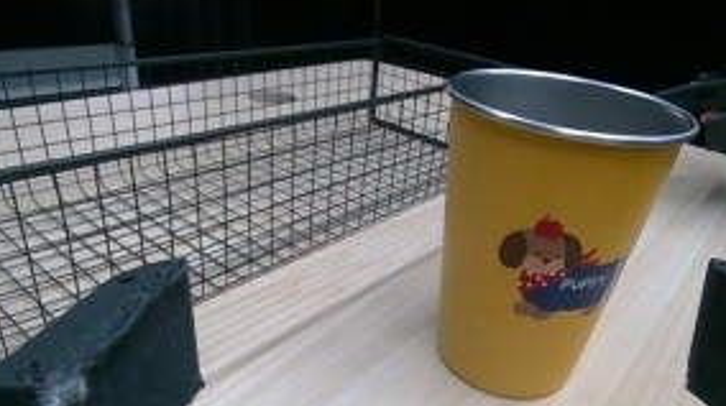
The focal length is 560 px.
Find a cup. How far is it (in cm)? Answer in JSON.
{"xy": [563, 141], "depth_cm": 15.8}
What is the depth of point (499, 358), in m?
0.21
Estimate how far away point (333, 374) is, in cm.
22.3
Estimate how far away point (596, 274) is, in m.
0.19
